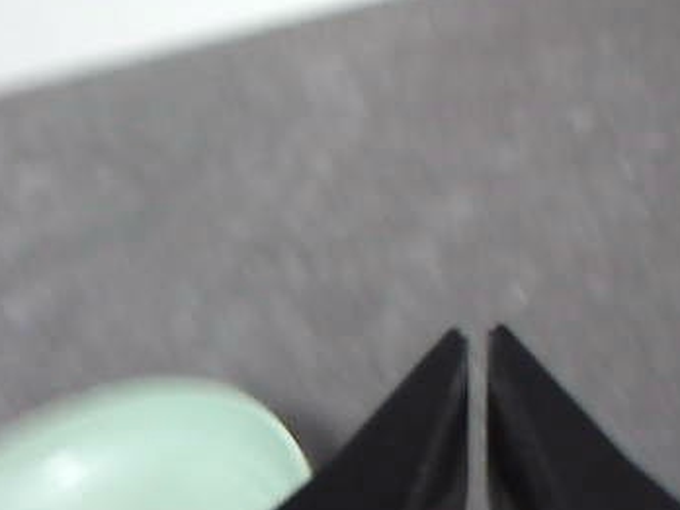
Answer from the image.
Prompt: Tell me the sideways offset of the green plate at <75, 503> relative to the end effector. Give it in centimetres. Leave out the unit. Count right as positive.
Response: -15.1

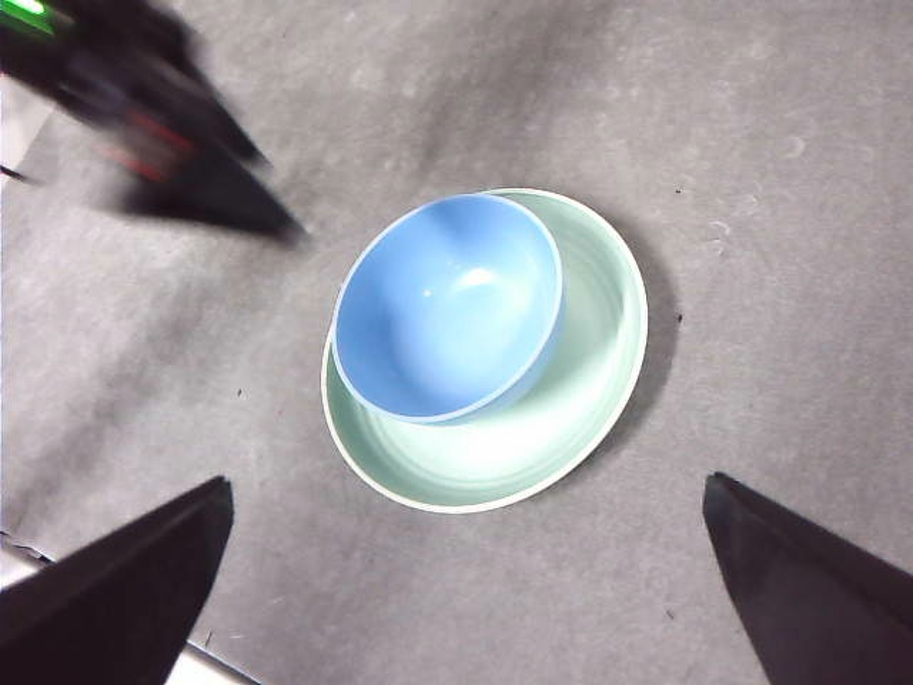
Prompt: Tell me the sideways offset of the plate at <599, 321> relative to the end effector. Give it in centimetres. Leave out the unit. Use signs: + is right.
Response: 7.5

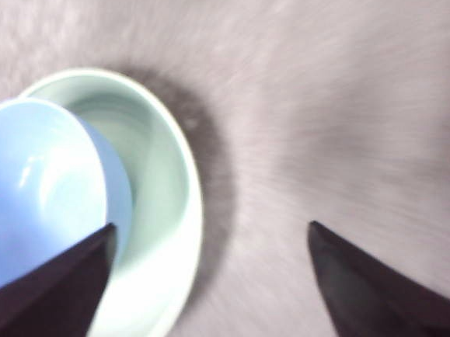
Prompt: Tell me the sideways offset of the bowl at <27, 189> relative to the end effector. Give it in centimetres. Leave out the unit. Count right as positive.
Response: -13.3

